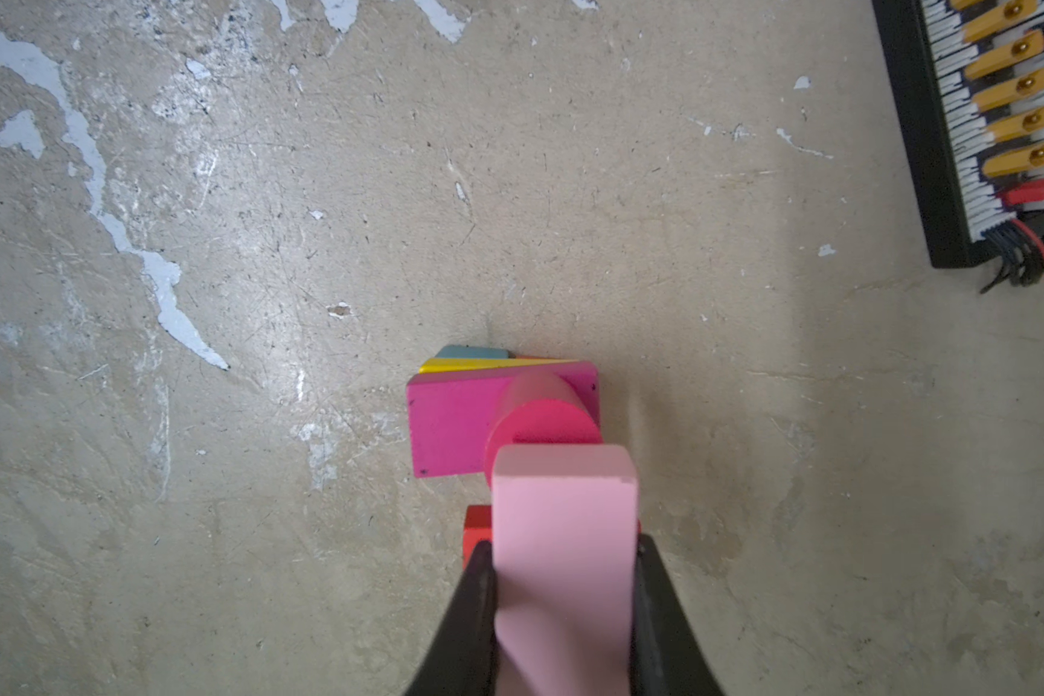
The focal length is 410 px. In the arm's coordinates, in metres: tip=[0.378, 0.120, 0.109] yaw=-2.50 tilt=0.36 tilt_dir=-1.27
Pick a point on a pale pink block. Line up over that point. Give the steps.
Pale pink block: at (563, 489)
Going straight down, the gripper lands at: (547, 568)
Error right in the picture ≈ 0.002 m
Error up in the picture ≈ 0.024 m
Picture right, in the arm's axes = (cos(yaw), sin(yaw)) = (cos(-2.50), sin(-2.50)) = (-0.801, -0.598)
Picture up, in the arm's axes = (-sin(yaw), cos(yaw)) = (0.598, -0.801)
Move = error right × picture right + error up × picture up = 0.002 × (-0.801, -0.598) + 0.024 × (0.598, -0.801) = (0.013, -0.020) m
Goal = tip + move = (0.378, 0.120) + (0.013, -0.020) = (0.391, 0.100) m
Length of the move = √(0.013² + (-0.020)²) = 0.024 m
Lined up to begin with (within 0.02 m)? 0.024 ≥ 0.02, so no
